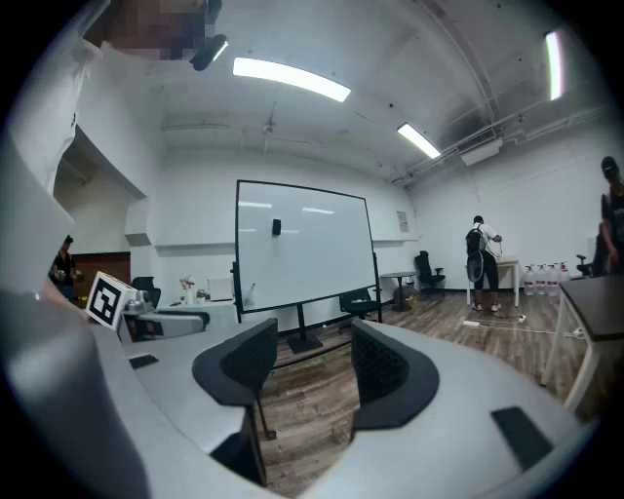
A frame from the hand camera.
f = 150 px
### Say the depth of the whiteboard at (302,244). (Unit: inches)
about 43.8 inches

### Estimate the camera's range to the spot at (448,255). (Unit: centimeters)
about 314.8 centimeters

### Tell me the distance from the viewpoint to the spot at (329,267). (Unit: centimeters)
about 118.3 centimeters

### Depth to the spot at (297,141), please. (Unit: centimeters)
about 220.1 centimeters

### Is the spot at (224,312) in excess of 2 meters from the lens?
no

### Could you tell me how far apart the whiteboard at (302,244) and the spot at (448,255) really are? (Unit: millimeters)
about 4261 millimeters

